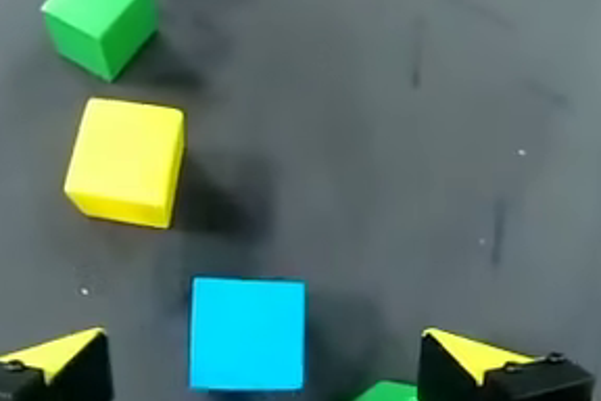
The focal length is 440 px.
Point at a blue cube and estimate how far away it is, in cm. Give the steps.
Pixel: (247, 333)
Opposite edges: (190, 333), (303, 336)
Span in pixels = √((303 − 190)² + (336 − 333)²) = 113 px
Actual span ≈ 3.0 cm
Depth = focal length × actual span ÷ span in pixels = 440 × 3.0 ÷ 113 = 11.7 cm
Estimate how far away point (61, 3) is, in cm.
13.2
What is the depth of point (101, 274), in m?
0.136
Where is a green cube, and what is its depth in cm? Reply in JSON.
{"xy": [103, 9], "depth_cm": 13.4}
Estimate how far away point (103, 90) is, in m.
0.157
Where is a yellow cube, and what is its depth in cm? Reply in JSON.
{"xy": [130, 143], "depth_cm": 12.1}
